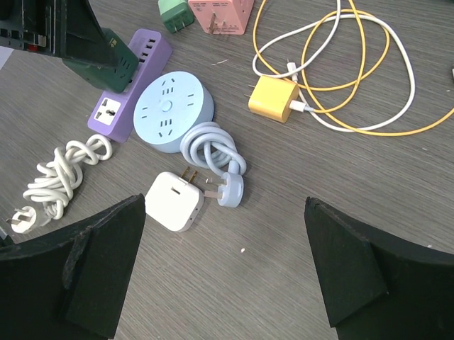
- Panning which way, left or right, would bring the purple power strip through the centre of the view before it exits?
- Left.
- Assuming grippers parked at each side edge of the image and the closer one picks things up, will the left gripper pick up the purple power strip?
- Yes.
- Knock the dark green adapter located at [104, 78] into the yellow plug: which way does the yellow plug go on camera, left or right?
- Right.
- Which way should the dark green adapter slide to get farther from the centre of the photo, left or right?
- Left.
